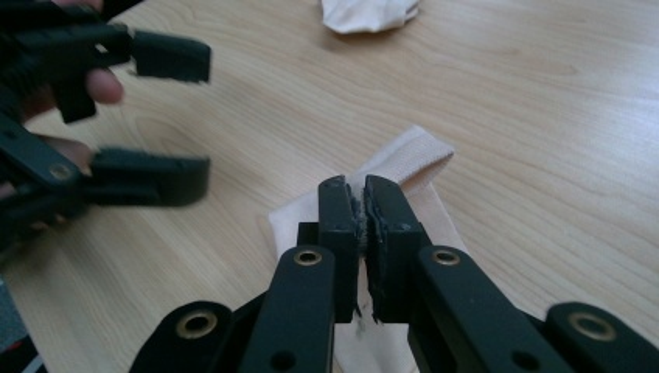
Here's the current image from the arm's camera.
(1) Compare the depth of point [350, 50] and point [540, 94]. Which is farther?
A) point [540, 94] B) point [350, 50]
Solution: B) point [350, 50]
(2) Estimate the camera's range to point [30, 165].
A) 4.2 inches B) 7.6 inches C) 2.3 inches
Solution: A) 4.2 inches
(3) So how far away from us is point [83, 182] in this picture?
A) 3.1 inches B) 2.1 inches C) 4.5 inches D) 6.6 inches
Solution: C) 4.5 inches
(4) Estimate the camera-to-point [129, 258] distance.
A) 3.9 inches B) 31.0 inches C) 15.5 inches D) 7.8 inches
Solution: D) 7.8 inches
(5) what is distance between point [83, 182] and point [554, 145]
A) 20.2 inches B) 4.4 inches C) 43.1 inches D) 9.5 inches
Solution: D) 9.5 inches
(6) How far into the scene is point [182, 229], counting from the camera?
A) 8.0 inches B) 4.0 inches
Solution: A) 8.0 inches
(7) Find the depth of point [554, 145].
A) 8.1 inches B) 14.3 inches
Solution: A) 8.1 inches
